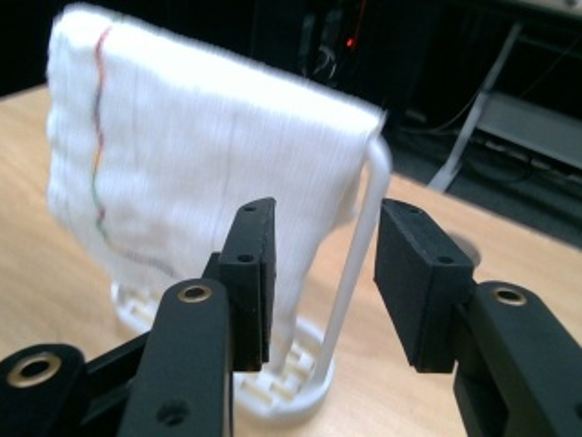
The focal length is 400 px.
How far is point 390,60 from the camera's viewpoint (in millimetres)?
1648

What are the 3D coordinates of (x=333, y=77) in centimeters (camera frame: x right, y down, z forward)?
(20.4, -67.4, 188.3)

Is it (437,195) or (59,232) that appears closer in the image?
(59,232)

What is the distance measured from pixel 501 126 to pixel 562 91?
408 mm

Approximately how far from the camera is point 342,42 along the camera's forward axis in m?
1.872

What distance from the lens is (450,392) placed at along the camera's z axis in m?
0.273

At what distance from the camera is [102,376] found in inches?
2.49

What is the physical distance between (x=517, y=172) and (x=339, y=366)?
6.018ft

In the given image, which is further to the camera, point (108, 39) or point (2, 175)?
point (2, 175)

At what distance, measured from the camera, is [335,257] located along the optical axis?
0.358 metres

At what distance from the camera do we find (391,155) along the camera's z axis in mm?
1765

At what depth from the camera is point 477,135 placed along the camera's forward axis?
6.245 ft

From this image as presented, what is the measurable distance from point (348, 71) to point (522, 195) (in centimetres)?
98.6

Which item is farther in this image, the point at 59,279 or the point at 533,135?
the point at 533,135

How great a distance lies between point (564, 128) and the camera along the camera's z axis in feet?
4.457

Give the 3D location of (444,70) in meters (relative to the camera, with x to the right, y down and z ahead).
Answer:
(0.716, -0.691, 1.827)

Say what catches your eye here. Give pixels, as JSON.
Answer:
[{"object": "cloth", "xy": [191, 172]}]
